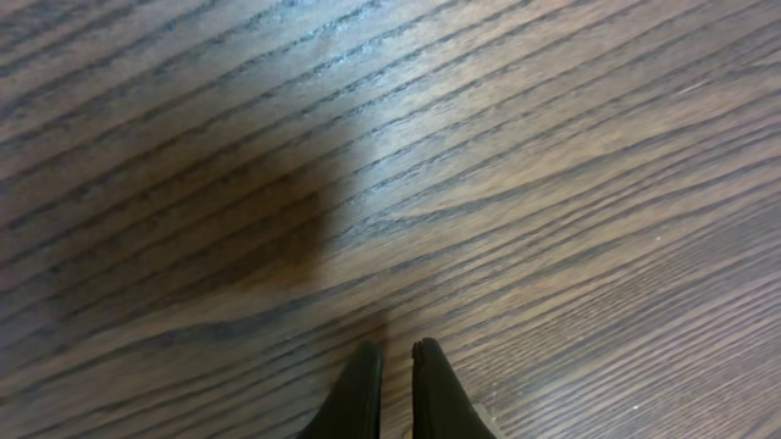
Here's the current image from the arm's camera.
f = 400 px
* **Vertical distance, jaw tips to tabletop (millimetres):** 25
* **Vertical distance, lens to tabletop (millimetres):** 107
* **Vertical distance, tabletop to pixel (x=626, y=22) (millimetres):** 0
